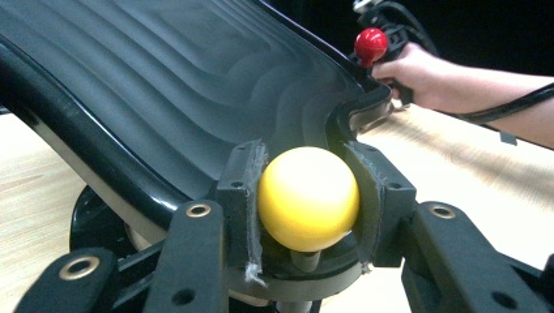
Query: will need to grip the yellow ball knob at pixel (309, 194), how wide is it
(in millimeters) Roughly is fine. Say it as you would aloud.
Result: Thirty millimetres
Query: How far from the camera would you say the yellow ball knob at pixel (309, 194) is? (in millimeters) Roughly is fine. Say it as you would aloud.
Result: Eighty-two millimetres
